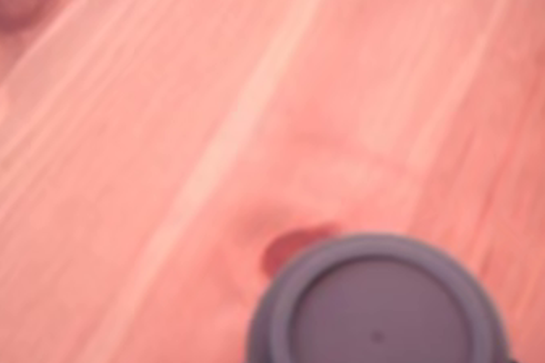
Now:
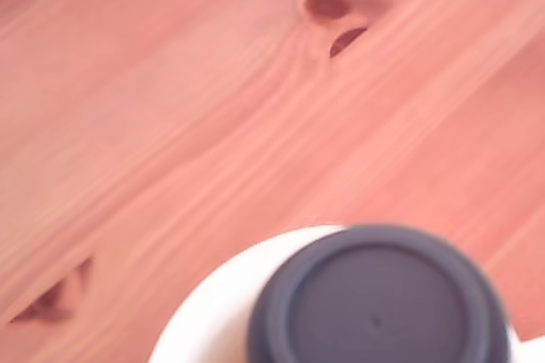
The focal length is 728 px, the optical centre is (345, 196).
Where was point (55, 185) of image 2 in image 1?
out of view
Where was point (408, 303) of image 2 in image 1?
moved
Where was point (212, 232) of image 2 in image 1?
out of view
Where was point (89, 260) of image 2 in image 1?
out of view
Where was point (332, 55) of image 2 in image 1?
out of view
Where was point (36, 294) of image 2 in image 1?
out of view
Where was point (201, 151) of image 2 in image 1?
out of view
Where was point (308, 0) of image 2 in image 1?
out of view
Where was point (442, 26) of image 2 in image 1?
out of view
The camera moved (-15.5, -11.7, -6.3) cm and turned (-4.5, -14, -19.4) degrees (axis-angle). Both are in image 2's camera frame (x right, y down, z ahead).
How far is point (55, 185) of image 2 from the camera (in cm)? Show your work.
Same point in image 1: out of view, so can't triangulate
Depth by eye ~ 24.9 cm
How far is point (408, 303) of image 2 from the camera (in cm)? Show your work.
Same point in image 1: it moved, so can't triangulate
Depth by eye ~ 9.5 cm
